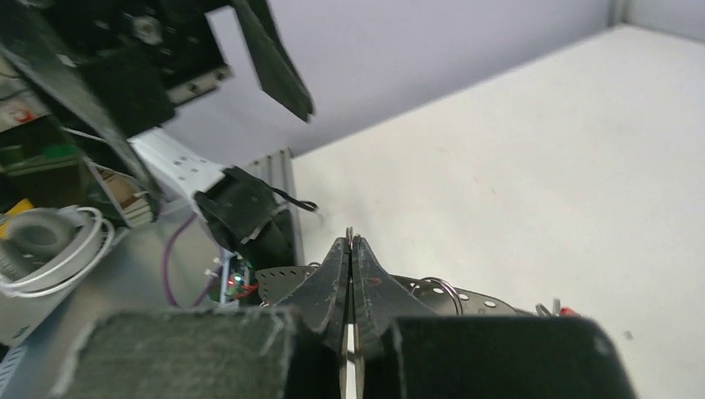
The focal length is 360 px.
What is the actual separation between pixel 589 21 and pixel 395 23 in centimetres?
41.5

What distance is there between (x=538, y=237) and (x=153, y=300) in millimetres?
536

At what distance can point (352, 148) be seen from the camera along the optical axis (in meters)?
0.68

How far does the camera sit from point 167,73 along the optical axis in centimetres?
22.9

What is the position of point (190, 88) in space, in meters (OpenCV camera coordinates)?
(-0.107, -0.073, 0.240)

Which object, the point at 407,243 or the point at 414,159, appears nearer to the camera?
the point at 407,243

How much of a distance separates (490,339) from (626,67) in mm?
743

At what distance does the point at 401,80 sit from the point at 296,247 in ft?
1.41

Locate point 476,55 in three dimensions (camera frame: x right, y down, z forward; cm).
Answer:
(25.7, -29.7, 74.9)

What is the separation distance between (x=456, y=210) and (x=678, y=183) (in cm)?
23.9

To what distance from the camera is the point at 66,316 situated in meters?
0.58

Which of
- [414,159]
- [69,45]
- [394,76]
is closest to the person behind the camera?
[69,45]

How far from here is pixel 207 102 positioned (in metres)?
0.70

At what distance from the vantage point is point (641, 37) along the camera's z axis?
64.0 centimetres

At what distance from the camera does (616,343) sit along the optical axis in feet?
0.98

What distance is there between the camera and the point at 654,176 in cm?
41.1

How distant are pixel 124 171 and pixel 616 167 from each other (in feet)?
1.68

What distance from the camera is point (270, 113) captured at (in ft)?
2.42

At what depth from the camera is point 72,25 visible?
0.19 metres

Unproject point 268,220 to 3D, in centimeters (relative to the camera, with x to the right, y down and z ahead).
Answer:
(-10.5, 2.6, 45.8)

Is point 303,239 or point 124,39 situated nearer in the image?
point 124,39

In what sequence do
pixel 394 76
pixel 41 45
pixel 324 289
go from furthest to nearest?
pixel 394 76
pixel 41 45
pixel 324 289

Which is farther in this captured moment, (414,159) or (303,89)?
(414,159)
